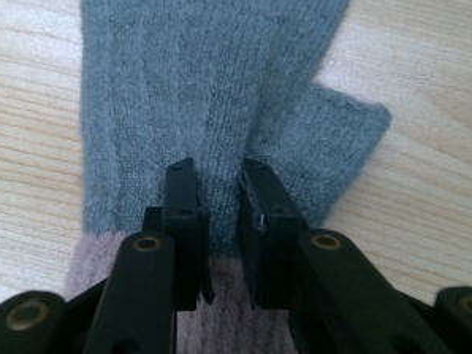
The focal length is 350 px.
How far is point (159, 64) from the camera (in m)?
0.116
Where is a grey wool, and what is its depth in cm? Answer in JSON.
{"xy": [206, 43], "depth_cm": 9.9}
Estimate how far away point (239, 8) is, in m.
0.101
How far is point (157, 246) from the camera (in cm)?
6.8
